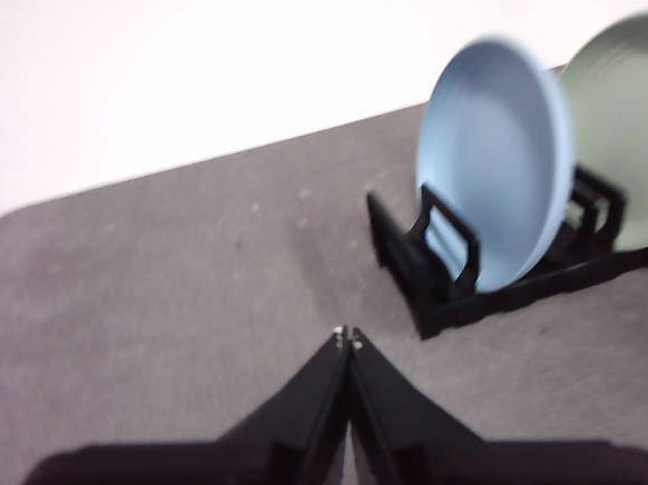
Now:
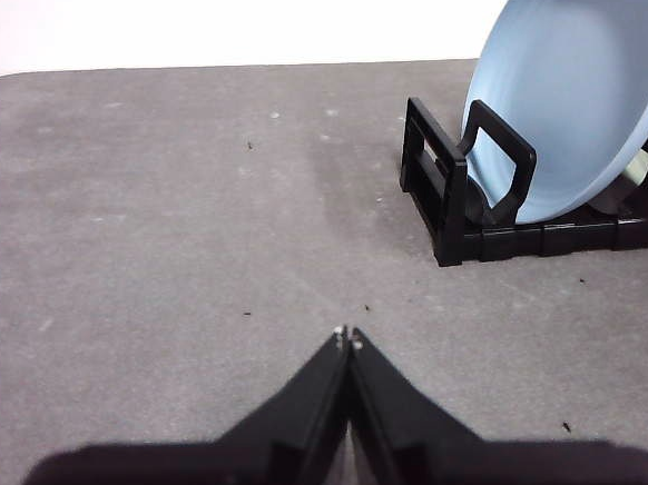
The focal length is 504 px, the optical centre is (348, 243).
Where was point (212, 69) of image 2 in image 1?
[190, 167]
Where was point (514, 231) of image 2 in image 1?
[479, 297]
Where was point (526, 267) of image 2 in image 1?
[496, 326]
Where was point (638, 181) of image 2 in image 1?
[576, 229]
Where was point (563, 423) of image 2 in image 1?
hidden
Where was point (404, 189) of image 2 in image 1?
[381, 264]
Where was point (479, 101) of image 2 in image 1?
[427, 184]
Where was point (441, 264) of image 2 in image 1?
[422, 338]
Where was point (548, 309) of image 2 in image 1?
[518, 366]
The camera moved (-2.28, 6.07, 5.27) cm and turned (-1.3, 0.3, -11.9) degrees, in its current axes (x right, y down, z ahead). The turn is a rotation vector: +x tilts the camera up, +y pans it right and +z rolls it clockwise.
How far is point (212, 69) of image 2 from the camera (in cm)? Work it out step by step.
Same point in image 1: (190, 167)
Lens distortion: small
Corrected for the turn = (190, 167) rotated by (1.3, -0.3, 11.9) degrees = (207, 124)
Disparity in y = 124 - 69 = 55 px
Pixels from centre = 124 - 243 = -119 px
Depth = (focal length * move down - pixels from centre * move ahead) / disparity = (504 * 6.07 - (-119) * 5.27) / 55 = (3059.28 - (-627.13)) / 55 = 3686.41 / 55 = 67.0 cm
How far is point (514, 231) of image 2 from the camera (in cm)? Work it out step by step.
Same point in image 1: (479, 297)
Lens distortion: small
Corrected for the turn = (479, 297) rotated by (1.3, -0.3, 11.9) degrees = (463, 311)
Disparity in y = 311 - 231 = 80 px
Pixels from centre = 311 - 243 = 68 px
Depth = (focal length * move down - pixels from centre * move ahead) / disparity = (504 * 6.07 - 68 * 5.27) / 80 = (3059.28 - 358.36) / 80 = 2700.92 / 80 = 33.8 cm
